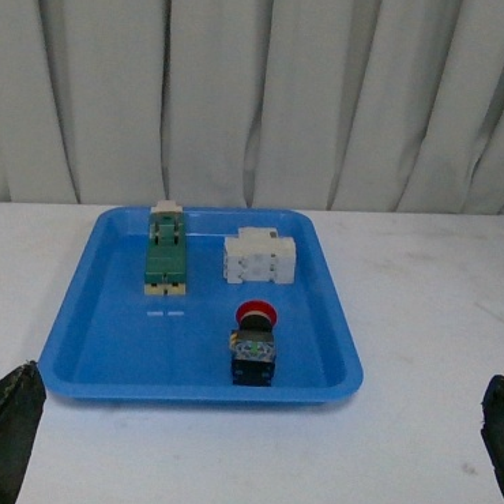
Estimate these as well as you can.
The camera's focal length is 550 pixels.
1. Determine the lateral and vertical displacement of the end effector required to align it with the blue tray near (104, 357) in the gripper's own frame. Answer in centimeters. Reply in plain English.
You'd move 10.0 centimetres left and 25.7 centimetres down.
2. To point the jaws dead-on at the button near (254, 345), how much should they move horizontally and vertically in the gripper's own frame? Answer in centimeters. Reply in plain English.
It's 3.3 centimetres right and 22.5 centimetres down in the gripper's frame.
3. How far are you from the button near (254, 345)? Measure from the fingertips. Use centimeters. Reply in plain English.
approx 36.3 centimetres
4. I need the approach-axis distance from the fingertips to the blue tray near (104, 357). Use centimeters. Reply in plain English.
30.4 centimetres from the fingertips.
